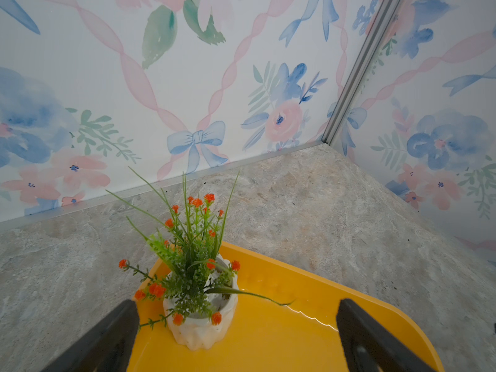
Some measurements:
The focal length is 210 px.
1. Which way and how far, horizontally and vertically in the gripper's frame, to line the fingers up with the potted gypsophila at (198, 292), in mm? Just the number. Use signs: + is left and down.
38, 81
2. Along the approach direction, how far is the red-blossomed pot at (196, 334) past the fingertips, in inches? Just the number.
2.9
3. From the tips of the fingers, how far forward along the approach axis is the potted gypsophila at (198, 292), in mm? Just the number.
72
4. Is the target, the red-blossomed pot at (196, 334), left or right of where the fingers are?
left
